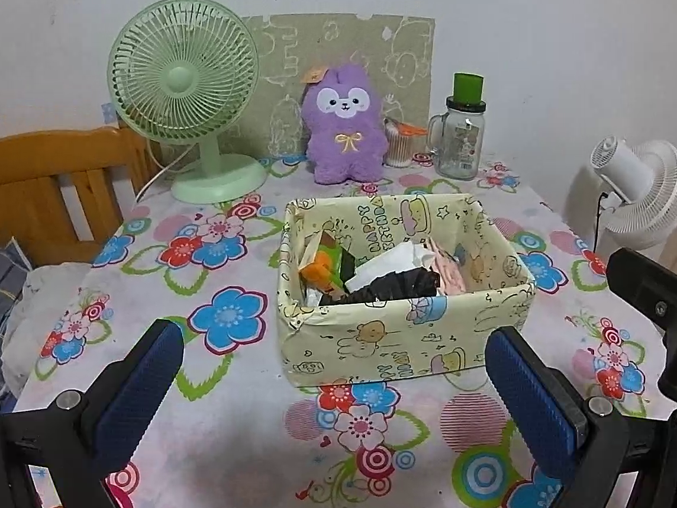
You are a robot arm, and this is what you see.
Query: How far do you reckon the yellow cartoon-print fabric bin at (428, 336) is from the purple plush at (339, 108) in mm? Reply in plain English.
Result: Roughly 441 millimeters.
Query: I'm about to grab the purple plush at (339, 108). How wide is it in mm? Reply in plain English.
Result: About 125 millimeters.
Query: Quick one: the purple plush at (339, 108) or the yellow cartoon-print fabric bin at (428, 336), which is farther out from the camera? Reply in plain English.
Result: Farther: the purple plush
